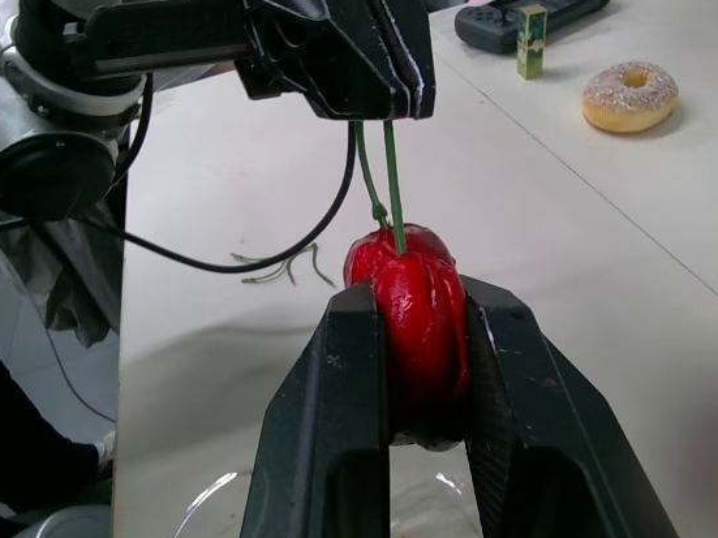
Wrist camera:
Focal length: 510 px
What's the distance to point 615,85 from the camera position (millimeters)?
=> Close to 441 mm.
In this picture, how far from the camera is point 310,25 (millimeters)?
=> Roughly 81 mm from the viewpoint.
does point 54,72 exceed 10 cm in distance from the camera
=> yes
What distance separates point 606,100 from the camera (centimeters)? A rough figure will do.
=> Roughly 44 cm from the viewpoint.
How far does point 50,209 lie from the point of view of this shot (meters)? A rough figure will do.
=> 0.28 m from the camera.
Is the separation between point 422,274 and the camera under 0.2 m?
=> yes
